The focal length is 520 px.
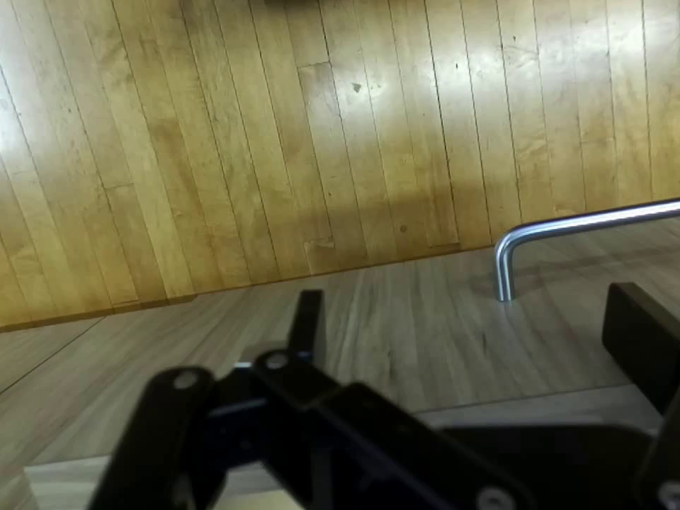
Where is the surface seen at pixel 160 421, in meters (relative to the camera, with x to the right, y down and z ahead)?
(-0.033, 0.031, 0.098)

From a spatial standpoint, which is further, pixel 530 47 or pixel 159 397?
pixel 530 47

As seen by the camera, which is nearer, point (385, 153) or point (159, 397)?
point (159, 397)

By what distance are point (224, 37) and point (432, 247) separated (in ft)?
1.69

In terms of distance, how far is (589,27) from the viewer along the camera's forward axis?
2.747ft

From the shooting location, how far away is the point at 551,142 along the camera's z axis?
2.910ft

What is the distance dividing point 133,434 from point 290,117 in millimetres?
865

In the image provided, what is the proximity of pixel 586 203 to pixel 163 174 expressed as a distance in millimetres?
765

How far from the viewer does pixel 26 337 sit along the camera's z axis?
91.2cm

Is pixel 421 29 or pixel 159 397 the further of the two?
pixel 421 29

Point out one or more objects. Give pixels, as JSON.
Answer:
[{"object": "silver bar handle", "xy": [632, 212]}]

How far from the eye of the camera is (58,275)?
103.3 cm

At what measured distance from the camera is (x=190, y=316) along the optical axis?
0.85 meters

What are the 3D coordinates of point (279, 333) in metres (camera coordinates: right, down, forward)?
(-0.079, 0.104, 0.691)

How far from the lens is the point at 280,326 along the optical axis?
2.362ft

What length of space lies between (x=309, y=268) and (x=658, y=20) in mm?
723

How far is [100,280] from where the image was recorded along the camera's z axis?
1026 millimetres

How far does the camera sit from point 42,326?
3.116 feet
